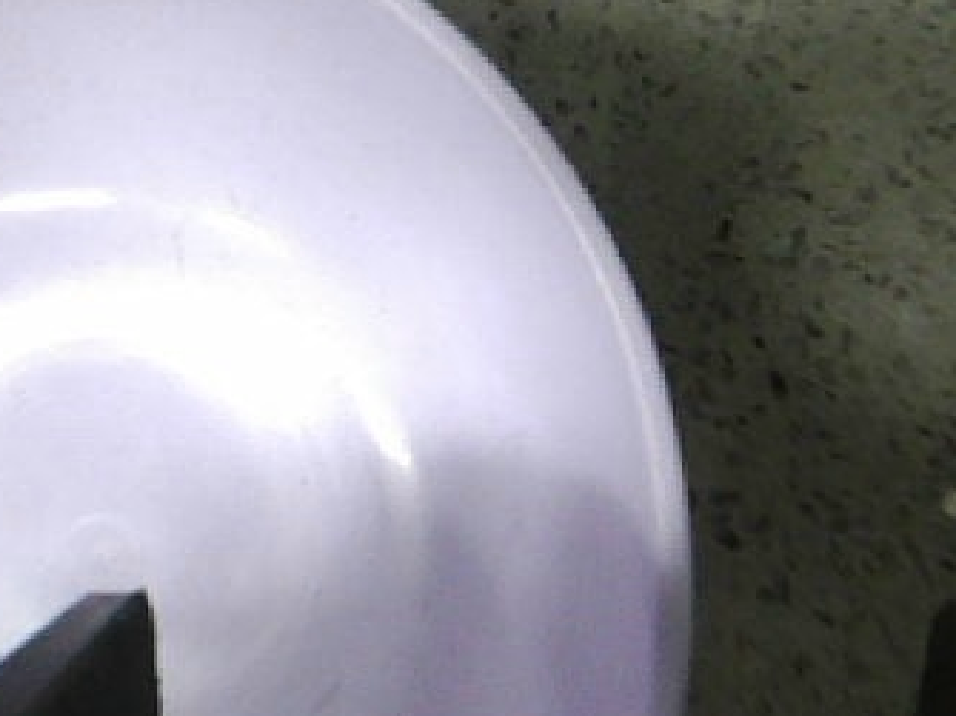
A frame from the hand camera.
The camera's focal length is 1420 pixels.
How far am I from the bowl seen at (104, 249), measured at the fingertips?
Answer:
8.7 centimetres from the fingertips.
